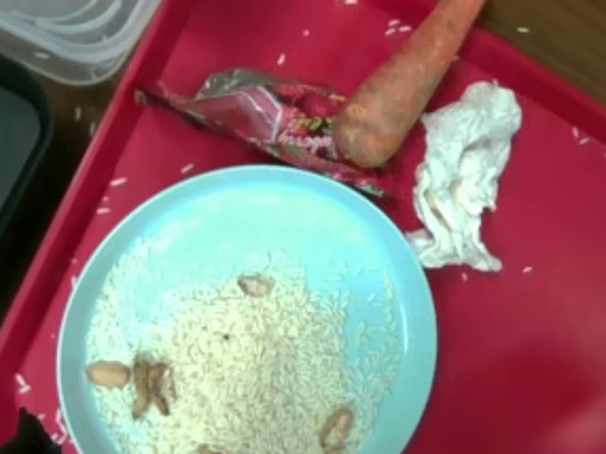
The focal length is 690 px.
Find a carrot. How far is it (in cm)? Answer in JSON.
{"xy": [384, 109], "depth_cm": 33.6}
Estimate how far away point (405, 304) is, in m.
0.37
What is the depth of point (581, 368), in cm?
42.6
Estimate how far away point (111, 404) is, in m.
0.32
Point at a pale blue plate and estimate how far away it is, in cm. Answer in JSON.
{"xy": [238, 211], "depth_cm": 34.1}
